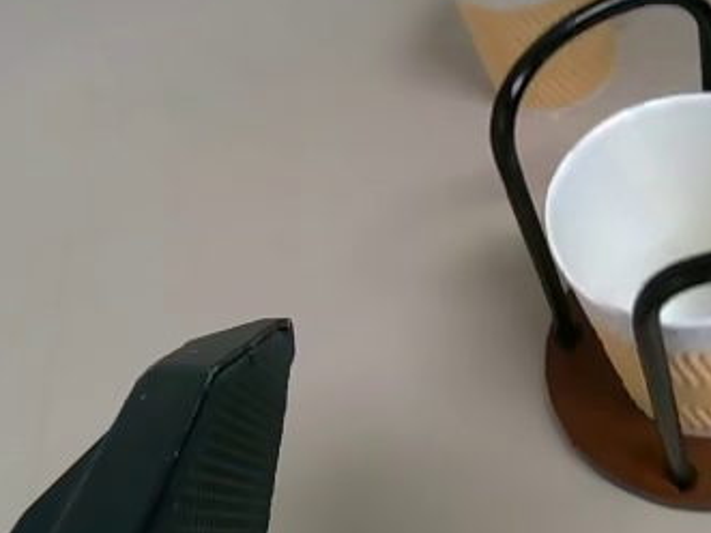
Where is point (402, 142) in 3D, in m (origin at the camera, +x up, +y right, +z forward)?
(0.054, 0.021, 0.370)

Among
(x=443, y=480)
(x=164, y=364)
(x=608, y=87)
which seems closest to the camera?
(x=164, y=364)

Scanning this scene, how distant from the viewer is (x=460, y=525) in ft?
0.89

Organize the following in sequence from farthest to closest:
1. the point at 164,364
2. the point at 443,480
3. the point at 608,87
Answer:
1. the point at 608,87
2. the point at 443,480
3. the point at 164,364

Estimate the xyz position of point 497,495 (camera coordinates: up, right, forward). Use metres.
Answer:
(-0.075, 0.046, 0.272)

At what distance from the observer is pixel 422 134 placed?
36.8 cm

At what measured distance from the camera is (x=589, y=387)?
276 mm

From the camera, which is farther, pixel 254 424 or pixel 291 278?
pixel 291 278

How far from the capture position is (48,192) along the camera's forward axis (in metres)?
0.45

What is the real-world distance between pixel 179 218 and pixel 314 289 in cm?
9.0

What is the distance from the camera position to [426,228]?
33.9 cm

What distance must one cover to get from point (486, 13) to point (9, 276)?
25.7 cm

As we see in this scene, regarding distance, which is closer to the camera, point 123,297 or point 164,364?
point 164,364

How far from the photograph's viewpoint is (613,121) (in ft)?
0.76

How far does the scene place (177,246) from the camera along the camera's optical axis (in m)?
0.39

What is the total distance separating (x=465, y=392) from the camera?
29.6 centimetres

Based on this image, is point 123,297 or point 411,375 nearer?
point 411,375

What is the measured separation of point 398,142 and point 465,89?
38 mm

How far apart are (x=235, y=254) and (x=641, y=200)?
187 millimetres

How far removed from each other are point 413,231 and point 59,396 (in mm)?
165

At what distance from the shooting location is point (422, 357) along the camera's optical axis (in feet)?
1.01

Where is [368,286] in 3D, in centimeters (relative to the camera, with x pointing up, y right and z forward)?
(-0.8, 0.6, 33.5)

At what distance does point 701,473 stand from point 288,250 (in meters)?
0.19
